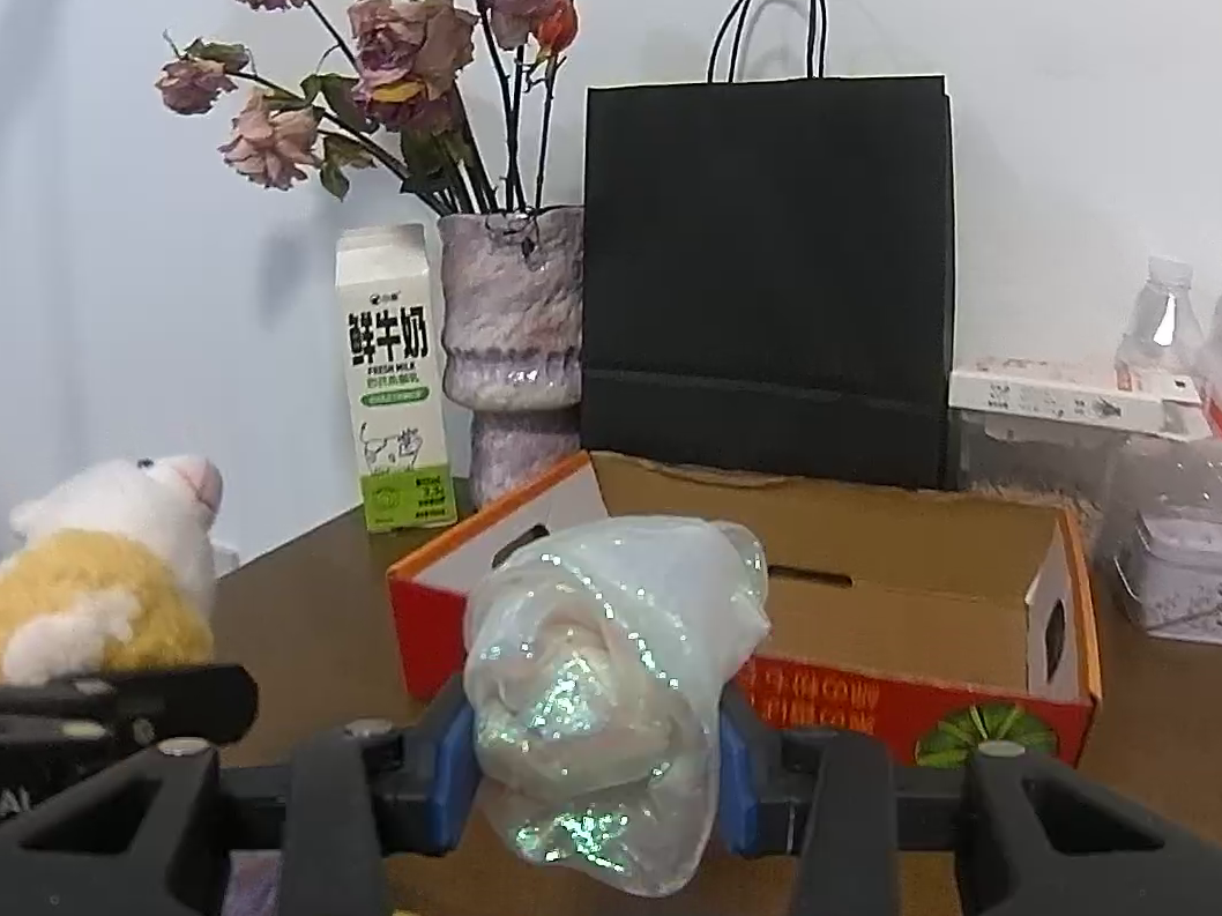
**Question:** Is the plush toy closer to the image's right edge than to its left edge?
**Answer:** no

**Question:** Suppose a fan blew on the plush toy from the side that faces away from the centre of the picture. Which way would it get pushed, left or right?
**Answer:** right

